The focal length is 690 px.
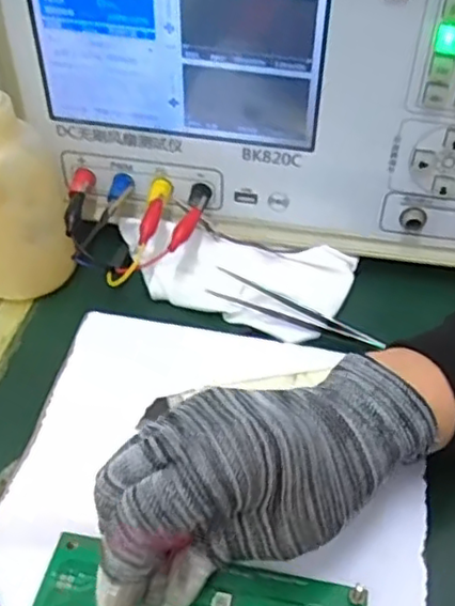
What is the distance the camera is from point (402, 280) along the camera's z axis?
0.436 meters

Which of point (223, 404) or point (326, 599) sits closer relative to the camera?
point (223, 404)

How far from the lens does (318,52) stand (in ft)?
1.202

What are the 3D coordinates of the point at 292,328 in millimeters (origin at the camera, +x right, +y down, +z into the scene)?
(39, 16, 407)

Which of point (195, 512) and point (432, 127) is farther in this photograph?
point (432, 127)

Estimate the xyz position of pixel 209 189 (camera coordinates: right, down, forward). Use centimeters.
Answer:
(-1.0, -7.0, 43.9)

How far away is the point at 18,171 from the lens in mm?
385

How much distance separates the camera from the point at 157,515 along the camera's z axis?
0.232 m

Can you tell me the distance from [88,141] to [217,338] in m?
0.147

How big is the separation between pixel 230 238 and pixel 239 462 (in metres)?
0.222

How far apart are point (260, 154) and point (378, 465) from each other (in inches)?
8.50

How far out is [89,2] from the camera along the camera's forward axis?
1.237ft

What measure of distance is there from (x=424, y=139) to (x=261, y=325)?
14.2 centimetres

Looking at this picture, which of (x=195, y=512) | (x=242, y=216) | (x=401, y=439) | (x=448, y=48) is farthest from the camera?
(x=242, y=216)

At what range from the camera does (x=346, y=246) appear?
438 mm

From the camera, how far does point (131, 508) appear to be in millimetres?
236

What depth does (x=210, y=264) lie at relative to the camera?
1.400ft

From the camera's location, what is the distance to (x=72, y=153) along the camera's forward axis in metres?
0.440

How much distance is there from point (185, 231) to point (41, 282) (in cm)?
9.3

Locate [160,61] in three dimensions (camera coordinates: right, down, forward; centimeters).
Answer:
(-3.6, -13.2, 39.0)

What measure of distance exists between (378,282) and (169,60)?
18.1 centimetres

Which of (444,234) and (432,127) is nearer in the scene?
(432,127)

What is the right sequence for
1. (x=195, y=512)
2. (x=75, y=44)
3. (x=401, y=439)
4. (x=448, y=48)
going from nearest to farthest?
(x=195, y=512), (x=401, y=439), (x=448, y=48), (x=75, y=44)
